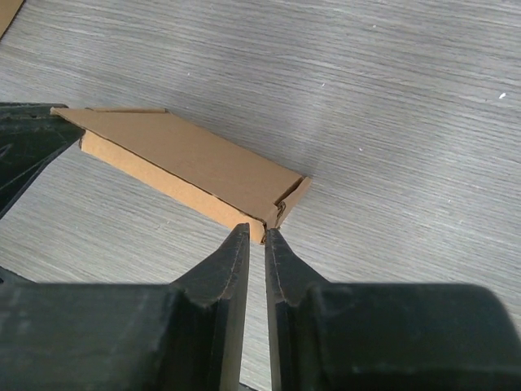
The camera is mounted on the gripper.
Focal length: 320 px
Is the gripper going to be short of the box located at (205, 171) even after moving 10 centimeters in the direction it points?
No.
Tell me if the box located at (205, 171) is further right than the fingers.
No.
